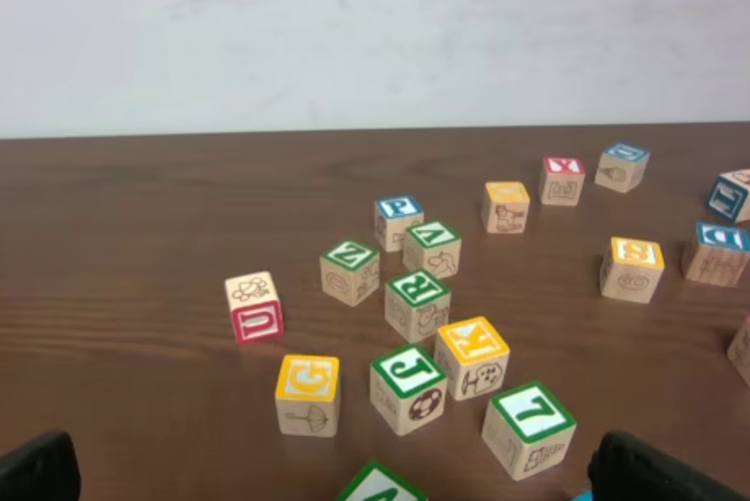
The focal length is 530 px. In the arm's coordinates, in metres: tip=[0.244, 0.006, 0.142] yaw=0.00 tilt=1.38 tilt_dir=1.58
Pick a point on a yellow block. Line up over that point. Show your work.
Yellow block: at (310, 372)
Where the gripper would land: below the image
Error right in the image ≈ -0.014 m
Error up in the image ≈ 0.134 m
Image right, in the arm's axes = (cos(yaw), sin(yaw)) = (cos(0.00), sin(0.00)) = (1.000, 0.000)
Image up, in the arm's axes = (-sin(yaw), cos(yaw)) = (0.000, 1.000)
Move = error right × image right + error up × image up = -0.014 × (1.000, 0.000) + 0.134 × (0.000, 1.000) = (-0.014, 0.134) m
New position = tip + move = (0.244, 0.006) + (-0.014, 0.134) = (0.230, 0.140) m
Distance to move = √((-0.014)² + 0.134²) = 0.135 m
Lined up before moving (within 0.02 m)? 0.135 ≥ 0.02, so no
